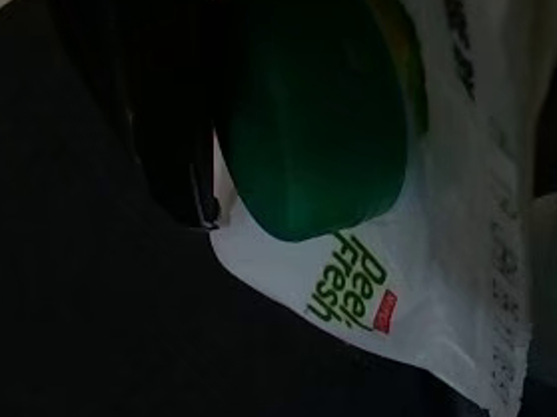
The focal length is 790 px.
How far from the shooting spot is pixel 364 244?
0.11 metres

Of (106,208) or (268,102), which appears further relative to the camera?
(106,208)

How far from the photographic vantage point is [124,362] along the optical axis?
0.58 m

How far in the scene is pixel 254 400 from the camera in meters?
0.56

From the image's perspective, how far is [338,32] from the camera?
0.08 m

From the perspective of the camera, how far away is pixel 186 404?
56.4cm

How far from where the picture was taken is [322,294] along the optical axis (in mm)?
120

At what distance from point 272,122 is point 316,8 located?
0.01 meters

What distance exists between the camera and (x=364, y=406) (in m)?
0.55

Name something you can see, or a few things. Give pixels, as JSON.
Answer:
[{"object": "juice pouch", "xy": [458, 212]}]

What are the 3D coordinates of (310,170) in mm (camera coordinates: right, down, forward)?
(3, -4, 81)

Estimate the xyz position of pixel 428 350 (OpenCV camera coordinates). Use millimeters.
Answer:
(21, 19, 109)

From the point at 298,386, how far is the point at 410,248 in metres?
0.48

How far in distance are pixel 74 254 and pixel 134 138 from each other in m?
0.55

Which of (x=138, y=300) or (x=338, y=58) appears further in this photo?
(x=138, y=300)

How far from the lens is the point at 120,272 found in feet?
2.00
